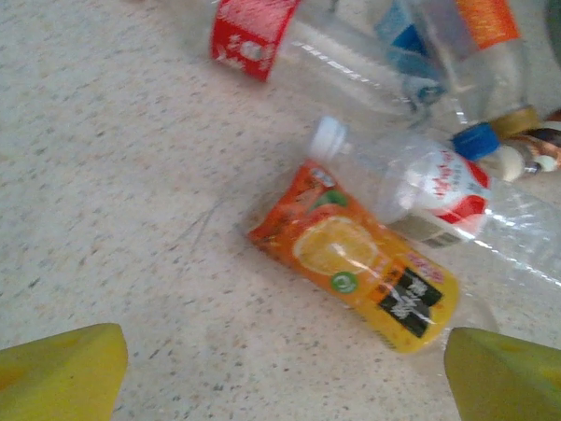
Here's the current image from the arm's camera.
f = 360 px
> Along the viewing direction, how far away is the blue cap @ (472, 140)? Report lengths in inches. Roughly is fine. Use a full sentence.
The camera sees the blue cap @ (472, 140) at a depth of 11 inches.
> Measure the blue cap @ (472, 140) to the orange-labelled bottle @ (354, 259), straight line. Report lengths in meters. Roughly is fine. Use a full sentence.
The distance from the blue cap @ (472, 140) to the orange-labelled bottle @ (354, 259) is 0.16 meters.
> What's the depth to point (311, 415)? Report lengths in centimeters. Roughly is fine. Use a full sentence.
Point (311, 415) has a depth from the camera of 23 centimeters.
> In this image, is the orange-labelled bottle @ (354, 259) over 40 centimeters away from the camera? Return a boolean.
False
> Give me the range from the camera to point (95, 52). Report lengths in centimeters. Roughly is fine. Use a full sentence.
Point (95, 52) sits 25 centimeters from the camera.
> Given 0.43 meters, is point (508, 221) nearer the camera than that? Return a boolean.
True
